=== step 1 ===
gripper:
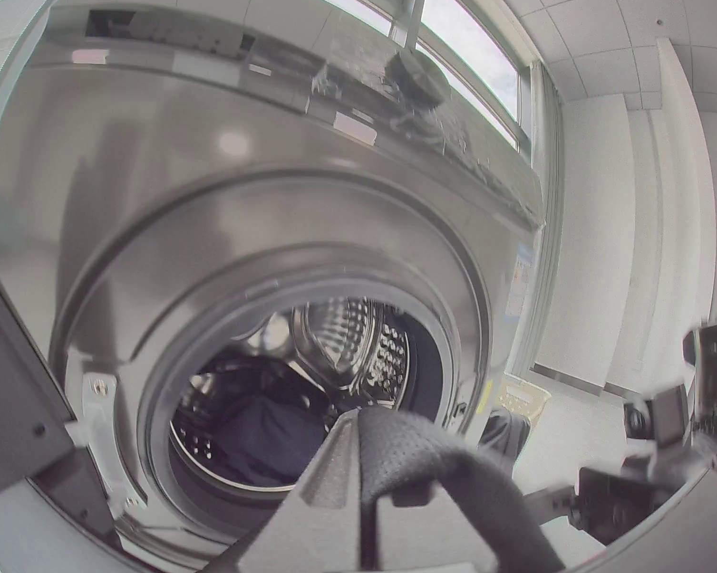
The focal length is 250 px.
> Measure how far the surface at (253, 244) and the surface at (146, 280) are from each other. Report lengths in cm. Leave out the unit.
7
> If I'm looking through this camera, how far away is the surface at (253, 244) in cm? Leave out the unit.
15
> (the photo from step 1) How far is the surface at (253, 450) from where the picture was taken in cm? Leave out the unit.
31
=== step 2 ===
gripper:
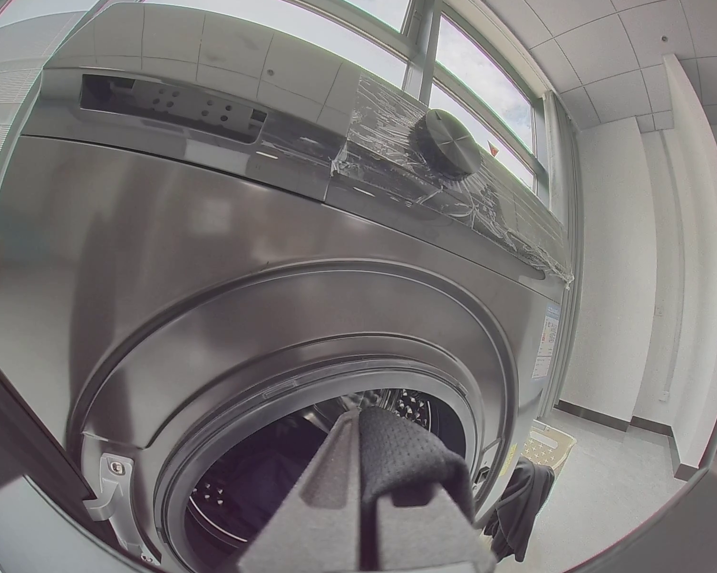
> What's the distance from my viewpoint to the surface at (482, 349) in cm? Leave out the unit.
22
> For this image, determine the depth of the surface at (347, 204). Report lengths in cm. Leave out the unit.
14
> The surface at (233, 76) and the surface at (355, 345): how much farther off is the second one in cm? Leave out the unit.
7
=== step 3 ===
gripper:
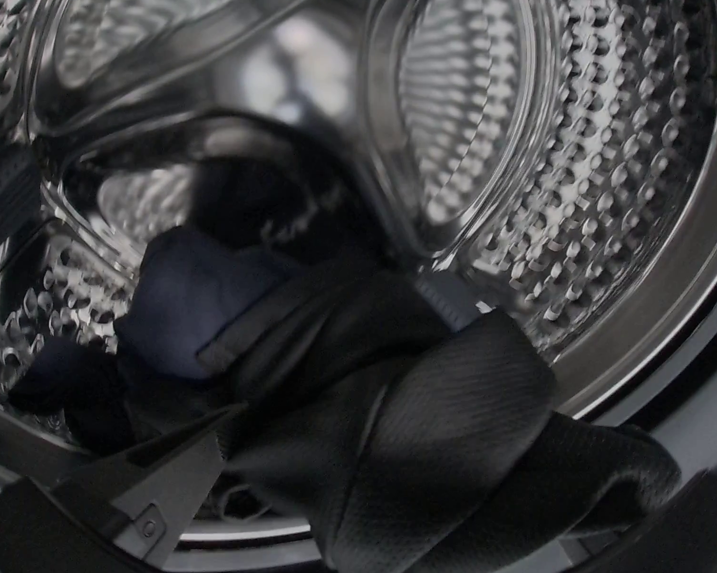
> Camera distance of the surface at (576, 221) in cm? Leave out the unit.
18
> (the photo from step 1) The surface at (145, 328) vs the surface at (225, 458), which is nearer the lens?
surface at (145, 328)
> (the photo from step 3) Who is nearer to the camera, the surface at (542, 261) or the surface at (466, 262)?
surface at (542, 261)
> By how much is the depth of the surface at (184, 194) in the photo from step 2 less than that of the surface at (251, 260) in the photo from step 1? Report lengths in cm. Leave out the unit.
4
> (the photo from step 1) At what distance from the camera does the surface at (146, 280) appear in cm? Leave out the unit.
12
